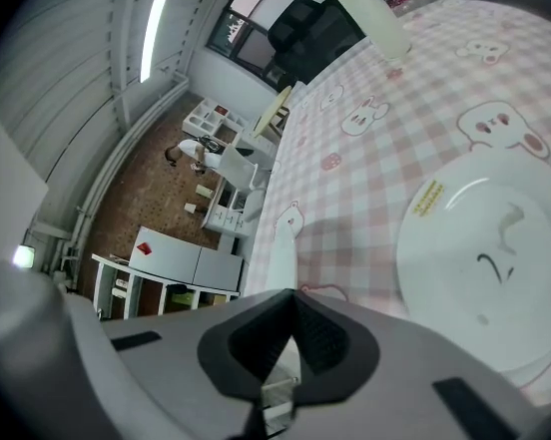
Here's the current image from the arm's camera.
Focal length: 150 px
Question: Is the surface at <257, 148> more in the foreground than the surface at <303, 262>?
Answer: No.

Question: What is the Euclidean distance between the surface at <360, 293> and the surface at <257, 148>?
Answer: 3.12 m.

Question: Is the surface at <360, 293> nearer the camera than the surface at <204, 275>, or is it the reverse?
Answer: The surface at <360, 293>.

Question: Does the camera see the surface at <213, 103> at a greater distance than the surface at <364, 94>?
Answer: Yes.

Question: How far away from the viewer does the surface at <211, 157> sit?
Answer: 1.91 m.

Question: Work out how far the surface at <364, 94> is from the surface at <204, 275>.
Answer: 2.29 m.

